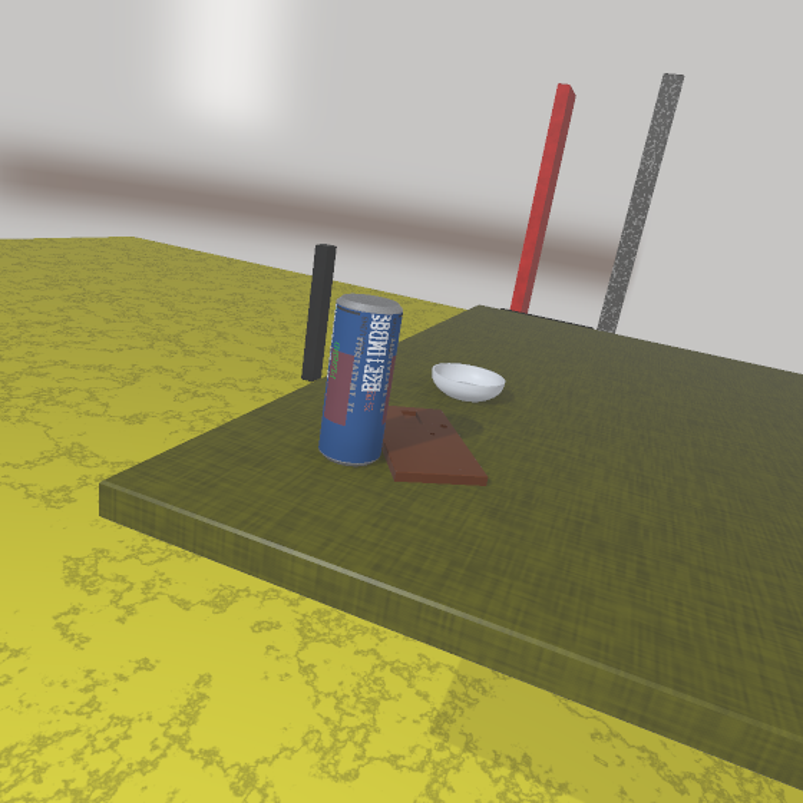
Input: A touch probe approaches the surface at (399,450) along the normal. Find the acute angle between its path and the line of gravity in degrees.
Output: 0
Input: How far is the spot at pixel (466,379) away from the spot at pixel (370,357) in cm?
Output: 31.7
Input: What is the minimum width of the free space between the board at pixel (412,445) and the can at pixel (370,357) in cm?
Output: 0.4
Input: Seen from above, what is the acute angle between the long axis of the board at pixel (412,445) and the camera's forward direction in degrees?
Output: 14
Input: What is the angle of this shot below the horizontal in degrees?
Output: 19
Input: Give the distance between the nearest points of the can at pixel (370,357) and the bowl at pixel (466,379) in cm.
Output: 18.1
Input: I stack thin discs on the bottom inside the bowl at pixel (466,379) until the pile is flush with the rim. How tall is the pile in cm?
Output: 2.0
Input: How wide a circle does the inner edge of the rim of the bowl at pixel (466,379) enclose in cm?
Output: 8.3
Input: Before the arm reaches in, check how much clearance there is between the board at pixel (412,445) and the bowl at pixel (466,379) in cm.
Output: 5.7
